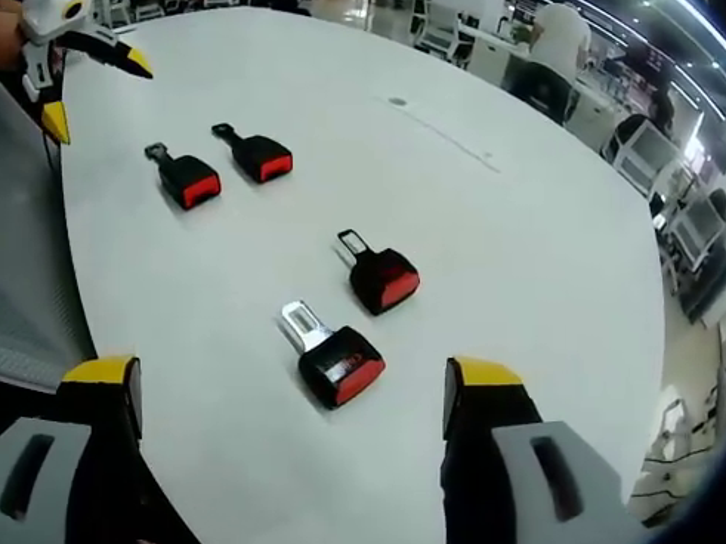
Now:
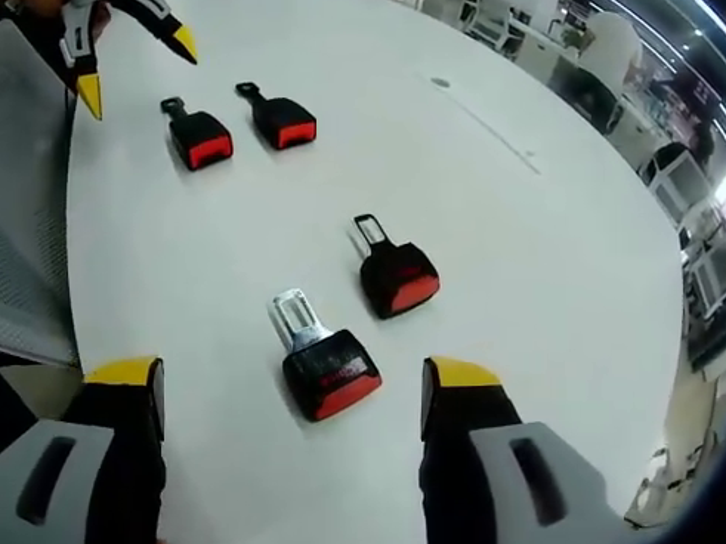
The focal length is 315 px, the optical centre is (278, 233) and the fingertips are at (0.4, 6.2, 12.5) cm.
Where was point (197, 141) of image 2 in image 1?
[188, 182]
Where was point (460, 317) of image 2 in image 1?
[443, 305]
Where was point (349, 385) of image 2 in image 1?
[359, 370]
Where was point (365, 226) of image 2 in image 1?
[348, 240]
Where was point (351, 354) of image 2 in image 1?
[356, 345]
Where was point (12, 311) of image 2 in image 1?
[31, 348]
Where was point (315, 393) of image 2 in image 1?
[331, 383]
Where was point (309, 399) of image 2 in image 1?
[326, 389]
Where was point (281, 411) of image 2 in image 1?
[300, 403]
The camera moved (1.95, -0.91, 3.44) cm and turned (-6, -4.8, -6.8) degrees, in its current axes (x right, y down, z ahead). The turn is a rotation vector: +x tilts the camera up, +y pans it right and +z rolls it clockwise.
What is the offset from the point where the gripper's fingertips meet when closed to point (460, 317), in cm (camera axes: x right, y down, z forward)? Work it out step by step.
In image 1: (443, 305)
Lens distortion: large, but it mostly cancels out here
Without the rotation = (443, 305) rotated by (6, 4.8, 6.8) degrees = (466, 295)
Shift in y = 295 - 317 = -22 px
Pixels from centre = 295 - 233 = 62 px
Depth = (focal length · move down - pixels from centre · move ahead) / shift = (315 · (-0.91) - 62 · 3.44) / (-22) = (-286.65 - 213.28) / (-22) = -499.93 / (-22) = 22.7 cm
Right of the camera ≈ 15.4 cm
Down from the camera ≈ 7.1 cm
Offset = (right, down, depth) - fingertips = (15.4, 7.1, 22.7) - (0.4, 6.2, 12.5) = (15.0, 0.9, 10.2) cm
Between the fingers? no
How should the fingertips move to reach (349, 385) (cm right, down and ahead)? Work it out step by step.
In image 1: (359, 370)
Lens distortion: large, but it mostly cancels out here
Without the rotation = (359, 370) rotated by (6, 4.8, 6.8) degrees = (369, 345)
Shift in y = 345 - 385 = -40 px
Pixels from centre = 345 - 233 = 112 px
Depth = (focal length · move down - pixels from centre · move ahead) / shift = (315 · (-0.91) - 112 · 3.44) / (-40) = (-286.65 - 385.28) / (-40) = -671.93 / (-40) = 16.8 cm
Right of the camera ≈ 4.2 cm
Down from the camera ≈ 9.0 cm
Offset = (right, down, depth) - fingertips = (4.2, 9.0, 16.8) - (0.4, 6.2, 12.5) = (3.8, 2.8, 4.3) cm
Between the fingers? no
